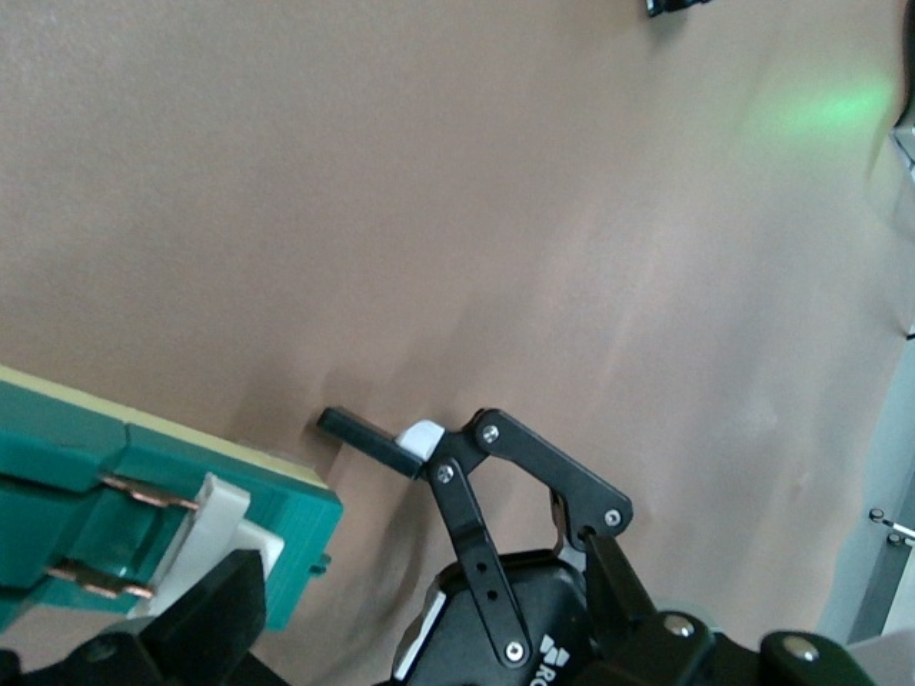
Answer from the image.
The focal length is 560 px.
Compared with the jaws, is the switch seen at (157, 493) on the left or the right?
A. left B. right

A.

